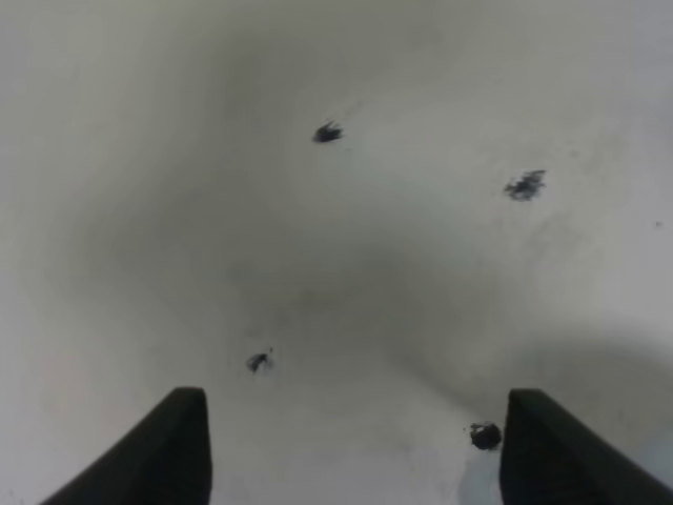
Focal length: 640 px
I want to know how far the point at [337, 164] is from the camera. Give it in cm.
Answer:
22.7 centimeters
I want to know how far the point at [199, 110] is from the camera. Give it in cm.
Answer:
24.5 centimeters
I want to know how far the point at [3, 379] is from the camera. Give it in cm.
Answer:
27.5 centimeters
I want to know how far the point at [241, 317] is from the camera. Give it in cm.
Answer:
23.9 centimeters
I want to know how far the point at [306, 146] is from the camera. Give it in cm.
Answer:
23.1 centimeters
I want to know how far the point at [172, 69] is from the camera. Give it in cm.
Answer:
24.8 centimeters
